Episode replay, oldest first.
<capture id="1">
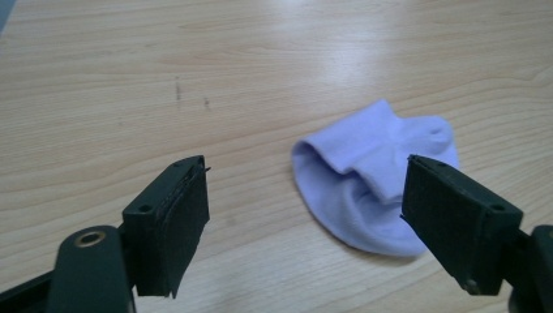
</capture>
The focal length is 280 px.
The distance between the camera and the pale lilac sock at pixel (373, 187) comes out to fifteen centimetres.
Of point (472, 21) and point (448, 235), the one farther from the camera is point (472, 21).
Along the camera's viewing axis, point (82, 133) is twenty centimetres out.
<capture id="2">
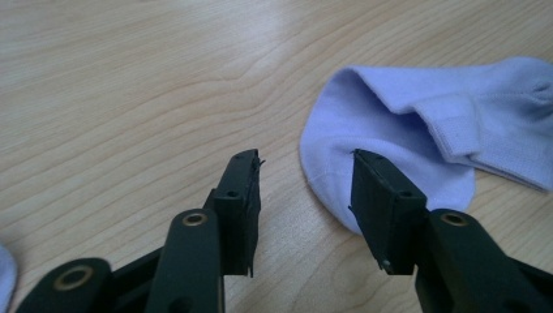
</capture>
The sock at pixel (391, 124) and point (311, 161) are five centimetres apart.
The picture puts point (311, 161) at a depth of thirteen centimetres.
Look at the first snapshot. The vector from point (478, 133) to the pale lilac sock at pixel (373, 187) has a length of twelve centimetres.
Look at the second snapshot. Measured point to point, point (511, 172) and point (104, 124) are twenty centimetres apart.
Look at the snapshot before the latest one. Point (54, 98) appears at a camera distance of twenty-two centimetres.
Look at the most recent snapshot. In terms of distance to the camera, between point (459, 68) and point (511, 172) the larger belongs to point (459, 68).
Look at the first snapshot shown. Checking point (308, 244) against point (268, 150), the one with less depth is point (308, 244).
